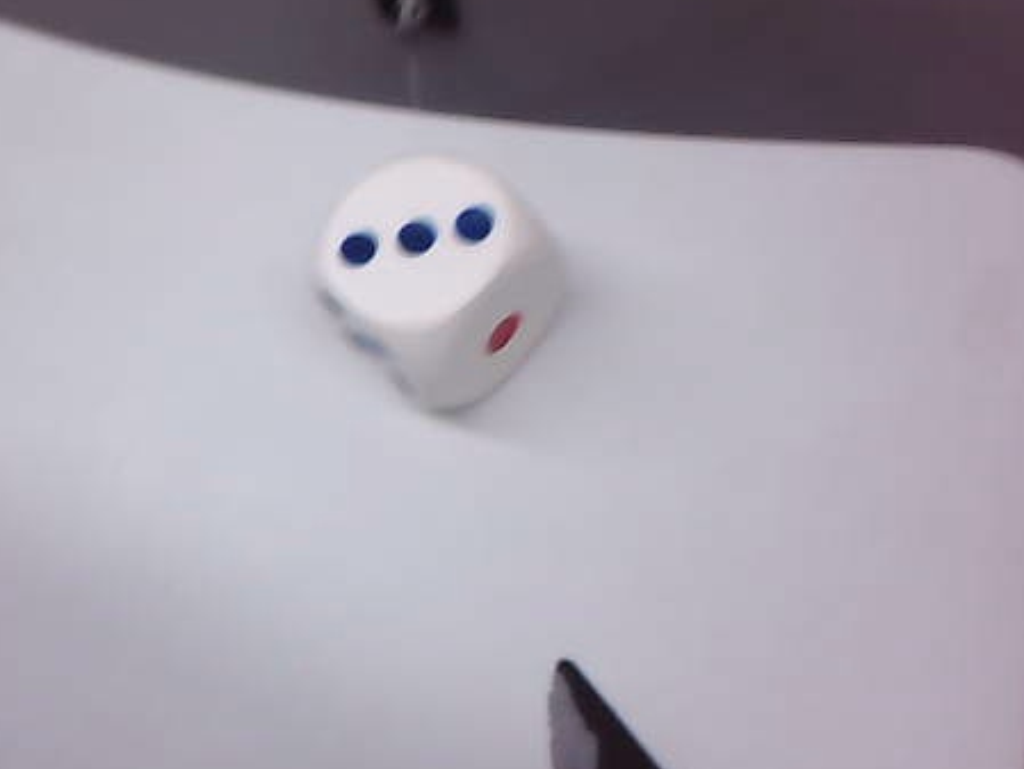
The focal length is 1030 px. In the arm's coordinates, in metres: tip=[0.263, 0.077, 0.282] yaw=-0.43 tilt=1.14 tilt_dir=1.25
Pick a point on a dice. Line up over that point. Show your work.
Dice: at (441, 274)
Going straight down, the gripper lands: below the picture
Gap right in the picture ~ -0.021 m
Gap up in the picture ~ 0.203 m
Picture right, in the arm's axes = (cos(yaw), sin(yaw)) = (cos(-0.43), sin(-0.43)) = (0.909, -0.417)
Picture up, in the arm's axes = (-sin(yaw), cos(yaw)) = (0.417, 0.909)
Move = gap right * picture right + gap up * picture up = -0.021 * (0.909, -0.417) + 0.203 * (0.417, 0.909) = (0.066, 0.193) m
Target = tip + move = (0.263, 0.077) + (0.066, 0.193) = (0.329, 0.270) m
Length of the move = sqrt(0.066**2 + 0.193**2) = 0.204 m
Already lined up (within 0.02 m)? 0.204 >= 0.02, so no
